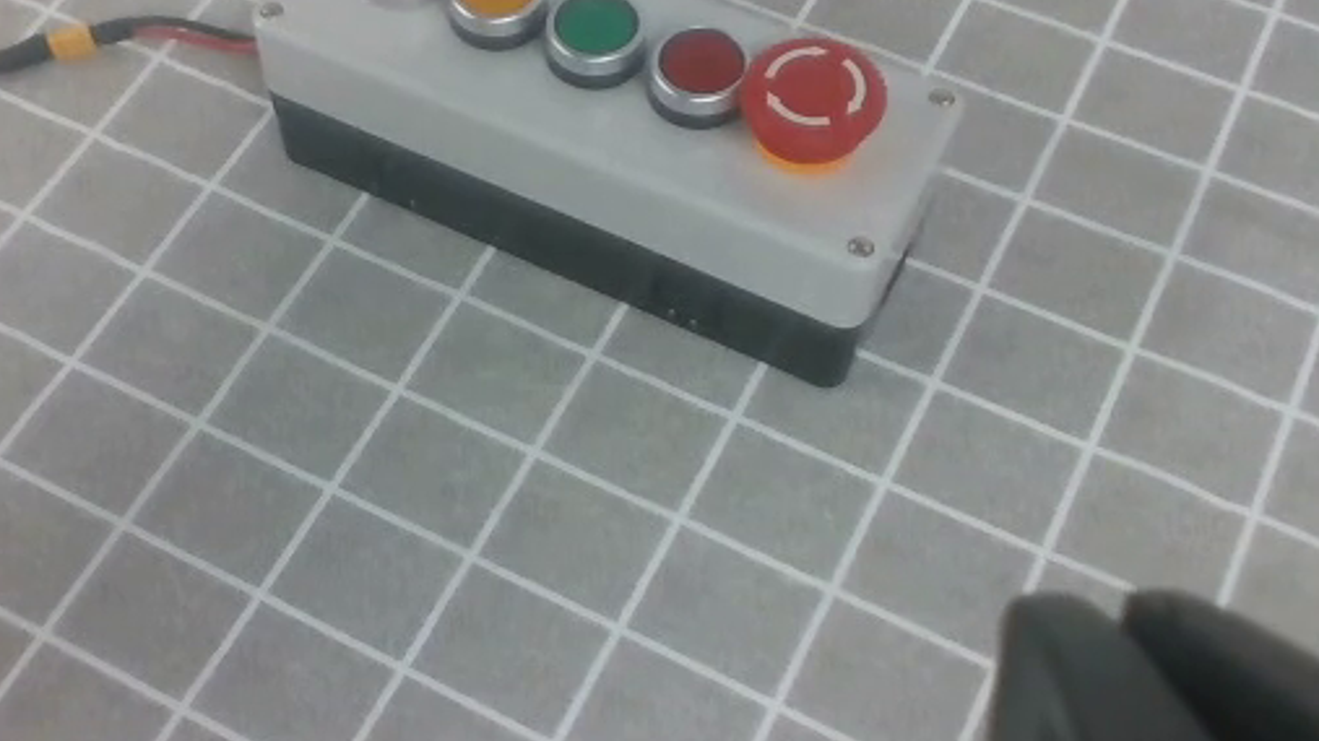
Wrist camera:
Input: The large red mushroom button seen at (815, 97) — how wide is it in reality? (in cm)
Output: 3.8 cm, roughly.
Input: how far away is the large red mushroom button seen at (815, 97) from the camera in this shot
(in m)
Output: The depth is 0.423 m.
